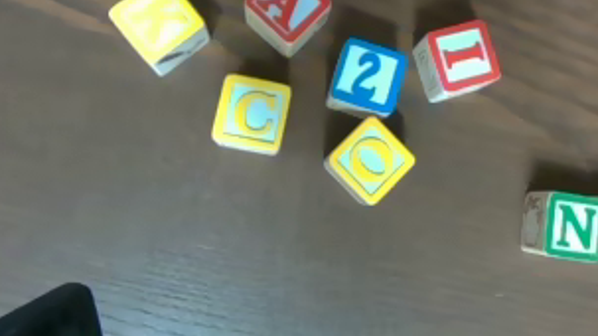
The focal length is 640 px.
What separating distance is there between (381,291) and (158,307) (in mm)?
103

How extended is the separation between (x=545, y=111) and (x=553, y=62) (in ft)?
0.091

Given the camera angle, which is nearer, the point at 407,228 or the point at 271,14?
the point at 271,14

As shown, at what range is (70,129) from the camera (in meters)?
0.314

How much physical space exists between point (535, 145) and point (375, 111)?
9.6cm

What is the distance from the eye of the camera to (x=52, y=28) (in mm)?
315

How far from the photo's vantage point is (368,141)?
0.289 metres

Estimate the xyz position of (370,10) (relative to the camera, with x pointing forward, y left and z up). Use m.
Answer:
(0.323, -0.037, 0.080)

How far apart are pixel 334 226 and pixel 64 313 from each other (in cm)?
22.8

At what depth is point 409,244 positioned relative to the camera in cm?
31.8

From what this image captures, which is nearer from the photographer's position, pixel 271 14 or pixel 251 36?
pixel 271 14

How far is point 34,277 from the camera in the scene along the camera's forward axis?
310 millimetres

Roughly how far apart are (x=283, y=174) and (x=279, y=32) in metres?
0.069

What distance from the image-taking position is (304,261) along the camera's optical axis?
1.035ft

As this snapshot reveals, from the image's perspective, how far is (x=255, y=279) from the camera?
31.4 centimetres

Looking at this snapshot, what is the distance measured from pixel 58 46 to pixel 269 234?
0.132 meters

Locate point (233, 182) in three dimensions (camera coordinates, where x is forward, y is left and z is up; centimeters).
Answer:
(31.6, 3.0, -0.6)

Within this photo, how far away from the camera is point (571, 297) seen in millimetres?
320

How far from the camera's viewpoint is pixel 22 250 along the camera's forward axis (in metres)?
0.310

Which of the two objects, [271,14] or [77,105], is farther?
[77,105]

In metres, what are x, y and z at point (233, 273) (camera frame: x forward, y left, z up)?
(0.314, 0.029, -0.048)
